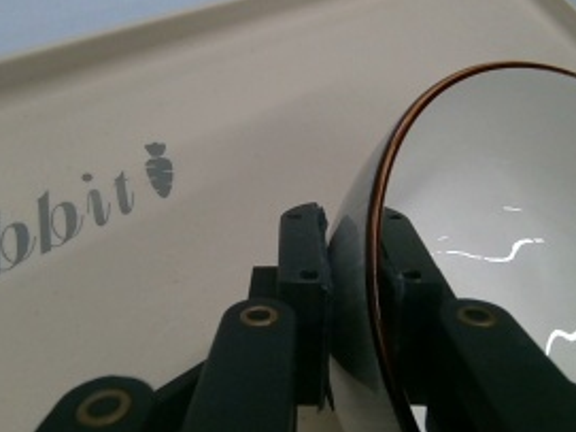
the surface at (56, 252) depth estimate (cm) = 12.6
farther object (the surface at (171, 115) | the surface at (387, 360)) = surface at (171, 115)
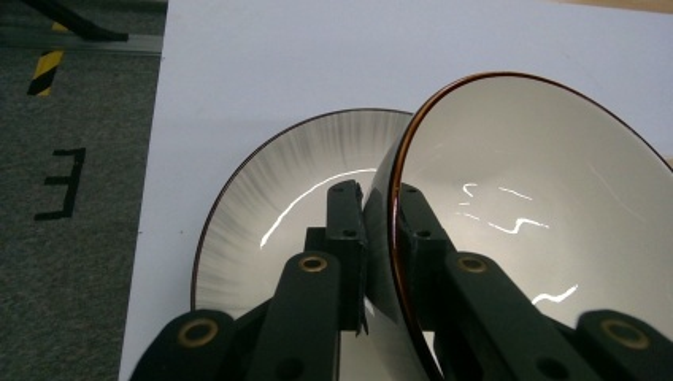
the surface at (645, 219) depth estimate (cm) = 11.0
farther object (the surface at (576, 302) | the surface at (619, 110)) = surface at (619, 110)
